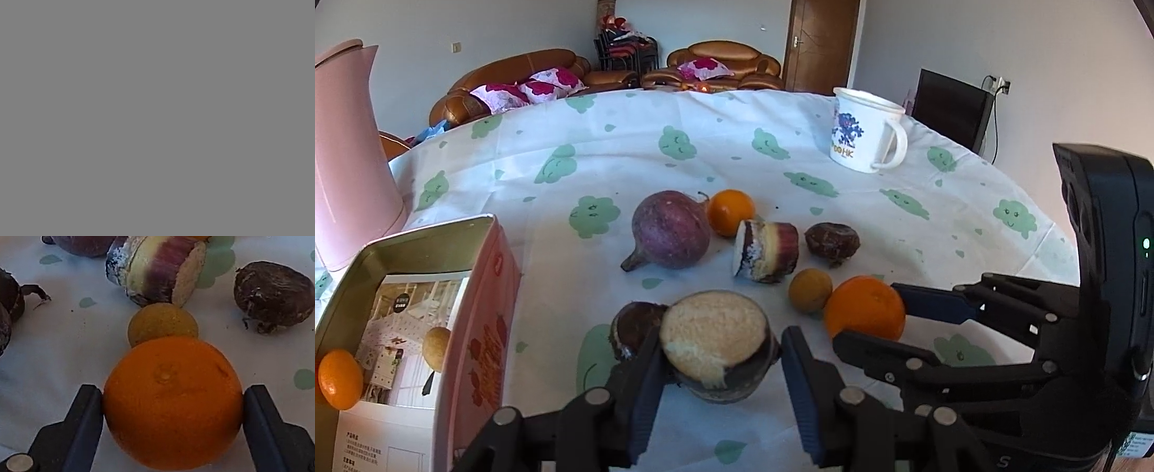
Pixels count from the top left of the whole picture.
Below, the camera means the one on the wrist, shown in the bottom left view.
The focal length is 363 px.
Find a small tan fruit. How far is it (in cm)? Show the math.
Pixel: (162, 323)
Opposite edges: (127, 327), (194, 319)
Size in the image = √((194 − 127)² + (327 − 319)²) = 67 px
Real size ≈ 2.8 cm
Depth = focal length × real size ÷ size in the image = 363 × 2.8 ÷ 67 = 15.2 cm
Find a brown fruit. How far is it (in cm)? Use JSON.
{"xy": [275, 296], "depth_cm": 15.1}
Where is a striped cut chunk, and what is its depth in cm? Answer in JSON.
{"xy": [158, 264], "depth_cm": 16.0}
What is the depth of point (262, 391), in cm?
10.9
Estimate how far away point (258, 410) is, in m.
0.100
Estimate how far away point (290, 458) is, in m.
0.079
